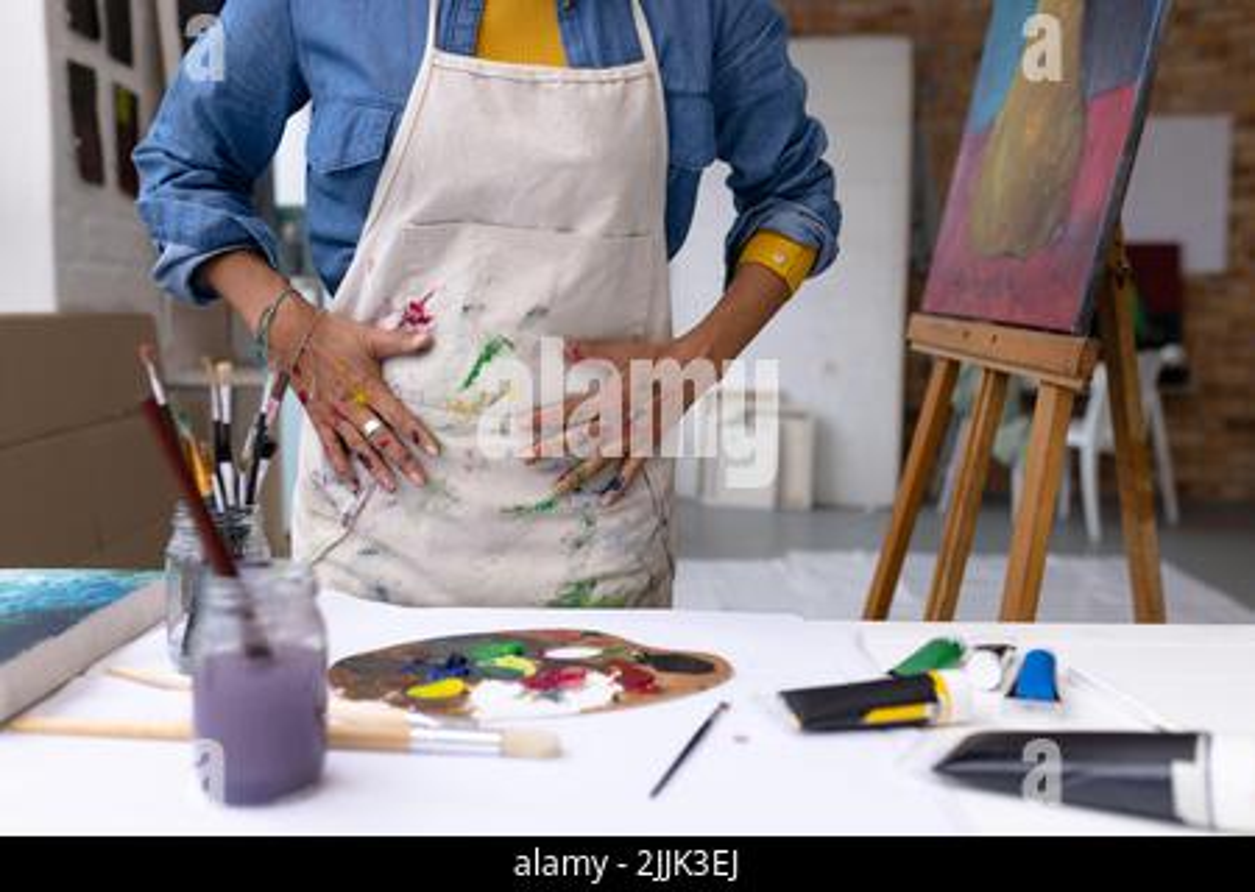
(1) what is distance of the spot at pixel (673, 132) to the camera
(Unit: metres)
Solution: 1.71 m
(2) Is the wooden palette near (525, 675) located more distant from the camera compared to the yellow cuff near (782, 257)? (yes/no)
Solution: No
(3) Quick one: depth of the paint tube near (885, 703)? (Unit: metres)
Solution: 1.28 m
